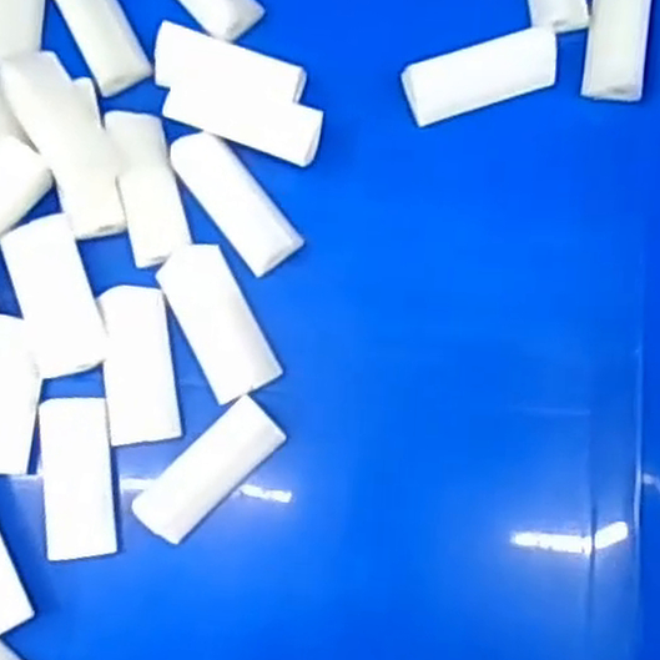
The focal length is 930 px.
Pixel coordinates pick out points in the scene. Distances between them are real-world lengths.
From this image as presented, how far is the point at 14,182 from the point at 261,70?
8.1 cm

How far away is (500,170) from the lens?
0.958 ft

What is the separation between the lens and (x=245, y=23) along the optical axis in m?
0.292

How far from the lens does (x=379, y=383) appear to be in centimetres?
28.4

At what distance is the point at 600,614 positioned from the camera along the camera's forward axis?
0.888ft

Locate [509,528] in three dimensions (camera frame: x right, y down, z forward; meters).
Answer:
(0.054, 0.059, 0.279)

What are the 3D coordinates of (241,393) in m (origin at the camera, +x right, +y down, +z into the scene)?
(-0.026, 0.019, 0.274)

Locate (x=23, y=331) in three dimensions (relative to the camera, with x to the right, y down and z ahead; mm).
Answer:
(-90, 0, 269)

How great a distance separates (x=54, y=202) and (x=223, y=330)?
6.5 cm

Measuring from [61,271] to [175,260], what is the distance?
33 millimetres

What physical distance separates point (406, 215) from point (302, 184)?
0.034 metres

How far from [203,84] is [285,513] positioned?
132 millimetres

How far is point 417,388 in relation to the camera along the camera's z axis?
0.932 ft

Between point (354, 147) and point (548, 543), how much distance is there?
0.440 ft

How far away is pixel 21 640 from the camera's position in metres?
0.264

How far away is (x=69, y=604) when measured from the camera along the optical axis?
267mm

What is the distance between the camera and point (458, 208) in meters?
0.291

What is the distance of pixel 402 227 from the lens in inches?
11.42
